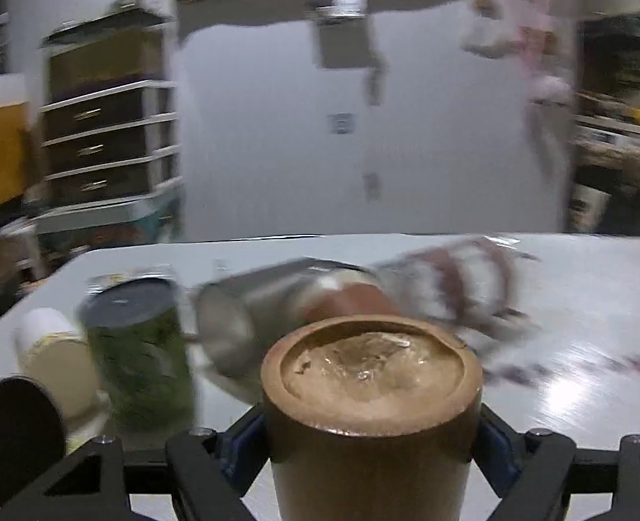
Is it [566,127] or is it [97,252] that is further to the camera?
[566,127]

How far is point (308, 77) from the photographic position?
1.136m

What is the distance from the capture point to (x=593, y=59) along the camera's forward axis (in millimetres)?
2750

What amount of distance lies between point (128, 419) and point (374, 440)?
0.837 ft

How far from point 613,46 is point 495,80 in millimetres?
2495

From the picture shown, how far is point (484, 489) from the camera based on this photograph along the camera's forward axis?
0.711 ft

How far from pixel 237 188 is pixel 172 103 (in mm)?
320

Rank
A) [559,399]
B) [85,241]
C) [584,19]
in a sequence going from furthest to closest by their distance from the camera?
[584,19]
[85,241]
[559,399]

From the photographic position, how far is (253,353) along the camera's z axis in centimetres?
31.1

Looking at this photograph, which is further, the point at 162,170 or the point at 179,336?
the point at 162,170

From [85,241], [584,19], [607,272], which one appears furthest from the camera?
[584,19]

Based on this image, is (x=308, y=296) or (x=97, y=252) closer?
(x=308, y=296)

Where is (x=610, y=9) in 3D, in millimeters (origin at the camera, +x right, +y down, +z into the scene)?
(1880, -1795, 2174)

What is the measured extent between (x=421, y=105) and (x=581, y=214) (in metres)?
0.622

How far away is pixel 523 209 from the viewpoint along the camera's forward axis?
120.9 cm

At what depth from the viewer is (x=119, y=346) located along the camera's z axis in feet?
0.865

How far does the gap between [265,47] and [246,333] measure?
102.8cm

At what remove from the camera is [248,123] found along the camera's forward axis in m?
1.190

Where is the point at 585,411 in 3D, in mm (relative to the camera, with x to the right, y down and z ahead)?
(190, 106, 264)

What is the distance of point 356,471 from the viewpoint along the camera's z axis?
9.8 centimetres

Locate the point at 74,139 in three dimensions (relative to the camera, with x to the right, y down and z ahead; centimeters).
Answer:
(-64.1, -32.6, 99.3)

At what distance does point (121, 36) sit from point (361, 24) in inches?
24.67

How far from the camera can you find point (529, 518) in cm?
5.9
